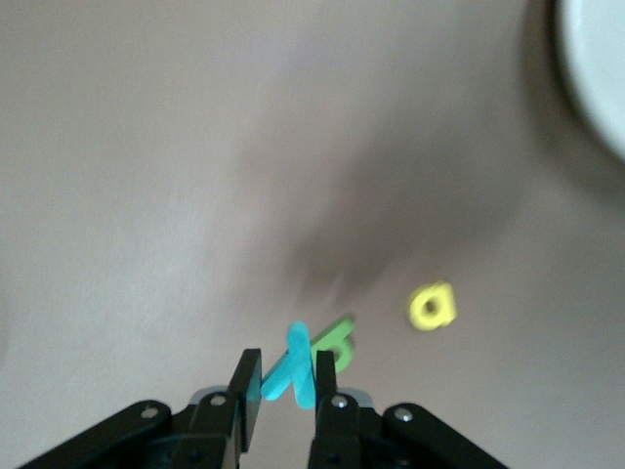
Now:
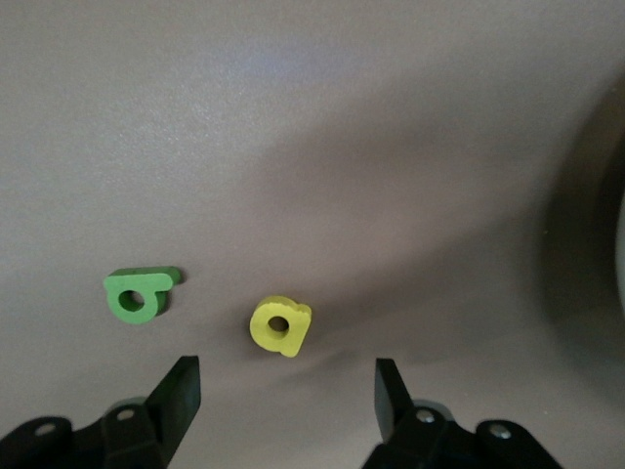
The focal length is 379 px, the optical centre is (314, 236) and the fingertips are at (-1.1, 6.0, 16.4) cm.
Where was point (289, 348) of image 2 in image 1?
[446, 316]
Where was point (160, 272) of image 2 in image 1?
[338, 324]
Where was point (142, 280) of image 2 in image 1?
[331, 337]
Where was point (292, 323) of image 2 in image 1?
[439, 298]
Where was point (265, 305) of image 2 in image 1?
[414, 300]
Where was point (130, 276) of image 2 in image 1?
[323, 338]
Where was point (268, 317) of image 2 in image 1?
[420, 306]
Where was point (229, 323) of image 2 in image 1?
[398, 329]
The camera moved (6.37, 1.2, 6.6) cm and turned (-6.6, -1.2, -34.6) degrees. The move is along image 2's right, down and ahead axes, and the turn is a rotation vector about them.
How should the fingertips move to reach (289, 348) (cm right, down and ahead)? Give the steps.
Match in image 1: (446, 316)
Lens distortion: small
With the camera's turn undone = (446, 316) rotated by (6.6, 1.2, 34.6) degrees = (396, 335)
Disparity in x = 396 − 289 = 107 px
Pixels from centre = 396 − 314 = 82 px
Depth = (focal length × move right − pixels from centre × move ahead) / disparity = (379 × 6.37 − 82 × 6.6) / 107 = (2414.23 − 541.2) / 107 = 1873.03 / 107 = 17.5 cm
Right of the camera = (x − centre x) × depth / focal length = (289 − 314) × 17.5 / 379 = -1.2 cm
Down from the camera = (y − centre y) × depth / focal length = (348 − 236) × 17.5 / 379 = 5.2 cm
From the fingertips = (right, down, depth) − fingertips = (-1.2, 5.2, 17.5) − (-1.1, 6.0, 16.4) = (-0.1, -0.8, 1.1) cm
Is that point where the fingertips would close? maybe
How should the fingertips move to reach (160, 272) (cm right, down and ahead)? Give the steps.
Match in image 1: (338, 324)
Lens distortion: small
With the camera's turn undone = (338, 324) rotated by (6.6, 1.2, 34.6) degrees = (304, 282)
Disparity in x = 304 − 160 = 144 px
Pixels from centre = 304 − 314 = -10 px
Depth = (focal length × move right − pixels from centre × move ahead) / disparity = (379 × 6.37 − (-10) × 6.6) / 144 = (2414.23 − (-66)) / 144 = 2480.23 / 144 = 17.2 cm
Right of the camera = (x − centre x) × depth / focal length = (160 − 314) × 17.2 / 379 = -7.0 cm
Down from the camera = (y − centre y) × depth / focal length = (272 − 236) × 17.2 / 379 = 1.6 cm
From the fingertips = (right, down, depth) − fingertips = (-7.0, 1.6, 17.2) − (-1.1, 6.0, 16.4) = (-5.9, -4.4, 0.8) cm
Is that point where the fingertips would close? no
